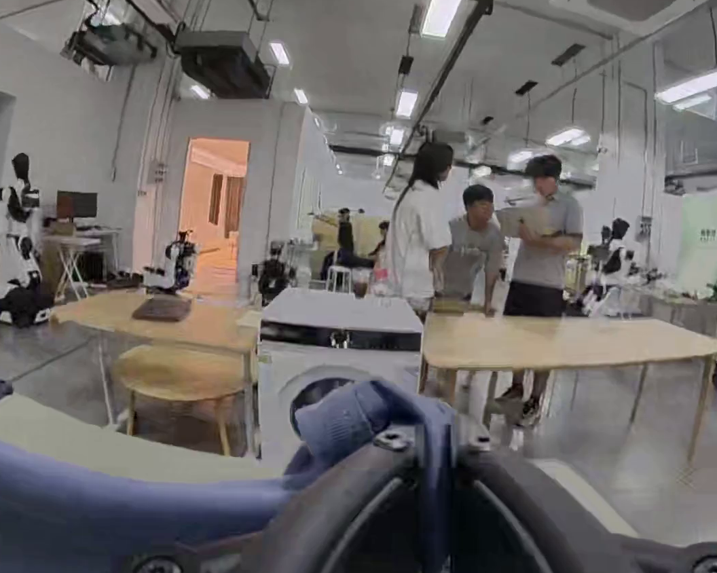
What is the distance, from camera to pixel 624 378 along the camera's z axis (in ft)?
9.836

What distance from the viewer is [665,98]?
11.473ft

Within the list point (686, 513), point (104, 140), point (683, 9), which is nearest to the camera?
point (686, 513)

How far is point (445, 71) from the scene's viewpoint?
5.216 m

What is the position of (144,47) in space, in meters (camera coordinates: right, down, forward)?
(-3.344, -3.329, 4.476)

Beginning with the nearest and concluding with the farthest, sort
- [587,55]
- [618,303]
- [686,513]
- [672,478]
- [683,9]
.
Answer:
1. [686,513]
2. [672,478]
3. [683,9]
4. [618,303]
5. [587,55]

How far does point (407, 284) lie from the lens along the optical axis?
211.4 cm

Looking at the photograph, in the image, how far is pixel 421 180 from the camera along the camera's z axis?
6.932 feet

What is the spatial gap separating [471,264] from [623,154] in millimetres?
4858

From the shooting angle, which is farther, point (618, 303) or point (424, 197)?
point (618, 303)

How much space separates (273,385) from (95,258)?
4951mm

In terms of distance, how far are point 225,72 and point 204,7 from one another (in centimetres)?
177.0

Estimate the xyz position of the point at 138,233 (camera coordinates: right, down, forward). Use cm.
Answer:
(-353.5, -75.2, 557.5)

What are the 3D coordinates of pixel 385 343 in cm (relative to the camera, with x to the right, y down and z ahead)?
(9.3, 20.2, 135.0)

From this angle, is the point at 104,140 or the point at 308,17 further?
the point at 308,17

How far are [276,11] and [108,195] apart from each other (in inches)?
179.84

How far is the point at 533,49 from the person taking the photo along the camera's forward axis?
243.90 inches

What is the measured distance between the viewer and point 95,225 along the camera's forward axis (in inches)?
200.90

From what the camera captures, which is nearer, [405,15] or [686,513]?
[686,513]

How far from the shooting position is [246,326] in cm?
159.1

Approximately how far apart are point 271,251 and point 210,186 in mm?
4410

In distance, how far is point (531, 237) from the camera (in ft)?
6.654

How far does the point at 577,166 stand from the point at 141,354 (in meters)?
8.158
